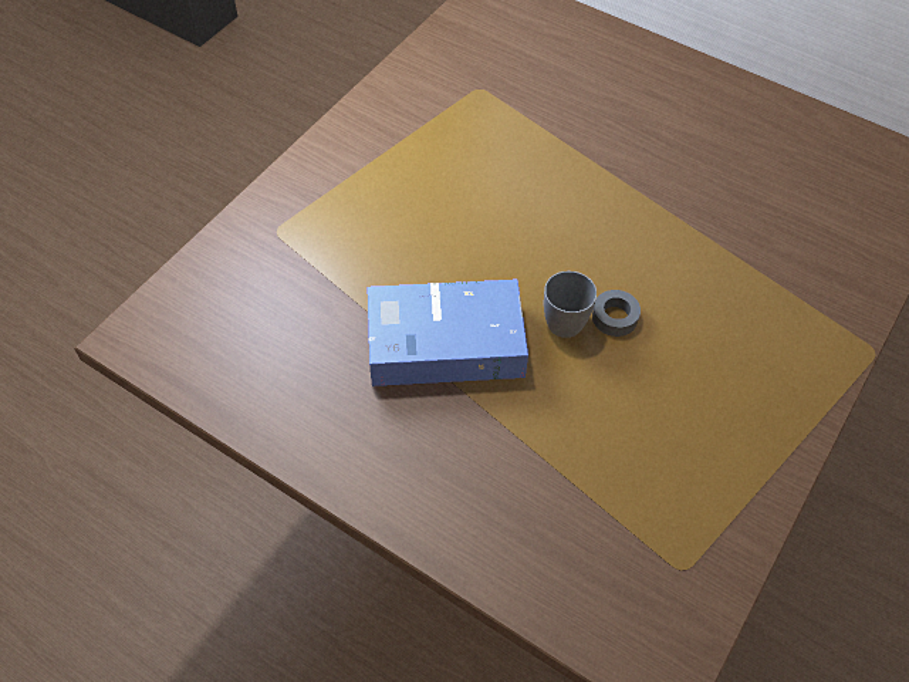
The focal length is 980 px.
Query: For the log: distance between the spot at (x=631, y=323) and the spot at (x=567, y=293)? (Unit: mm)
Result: 83
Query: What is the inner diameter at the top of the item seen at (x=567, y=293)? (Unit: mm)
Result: 57
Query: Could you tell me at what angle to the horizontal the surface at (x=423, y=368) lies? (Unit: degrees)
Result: 89
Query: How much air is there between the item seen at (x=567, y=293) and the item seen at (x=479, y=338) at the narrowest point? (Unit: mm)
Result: 27
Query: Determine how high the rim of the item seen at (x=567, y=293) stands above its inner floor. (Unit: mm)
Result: 59
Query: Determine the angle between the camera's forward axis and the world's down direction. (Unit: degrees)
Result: 34
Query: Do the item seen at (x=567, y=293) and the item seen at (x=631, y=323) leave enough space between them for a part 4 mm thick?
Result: Yep
